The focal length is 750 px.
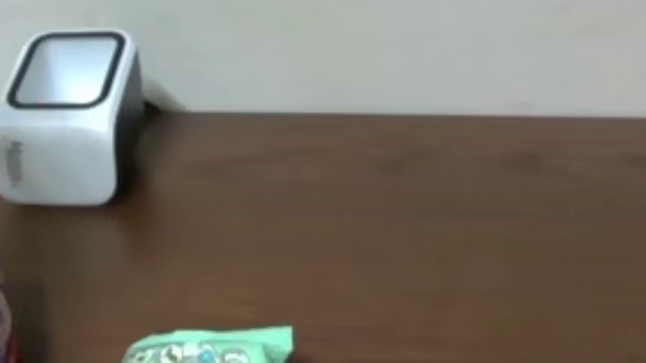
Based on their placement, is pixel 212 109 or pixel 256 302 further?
pixel 212 109

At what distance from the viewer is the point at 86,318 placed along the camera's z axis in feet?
1.257

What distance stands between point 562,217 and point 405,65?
0.589ft

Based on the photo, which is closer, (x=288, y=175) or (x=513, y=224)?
(x=513, y=224)

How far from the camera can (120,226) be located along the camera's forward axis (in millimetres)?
463

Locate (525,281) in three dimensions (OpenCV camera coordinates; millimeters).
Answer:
(107, 54, 416)

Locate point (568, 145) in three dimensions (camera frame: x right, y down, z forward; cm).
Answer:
(17.2, -2.4, 56.0)

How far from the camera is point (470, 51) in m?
0.584

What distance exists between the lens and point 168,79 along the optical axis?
610 mm

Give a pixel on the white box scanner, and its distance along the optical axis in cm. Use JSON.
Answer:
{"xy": [67, 118], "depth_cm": 45.6}

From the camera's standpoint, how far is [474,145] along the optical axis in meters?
0.561

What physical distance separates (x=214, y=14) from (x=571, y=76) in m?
0.272

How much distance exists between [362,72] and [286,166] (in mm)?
111

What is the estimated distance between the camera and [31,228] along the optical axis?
1.508ft

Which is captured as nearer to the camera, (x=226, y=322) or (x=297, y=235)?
(x=226, y=322)

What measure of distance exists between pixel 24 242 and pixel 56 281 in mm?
51

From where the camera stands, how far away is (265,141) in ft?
1.875

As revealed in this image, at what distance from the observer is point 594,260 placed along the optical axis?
0.434 meters
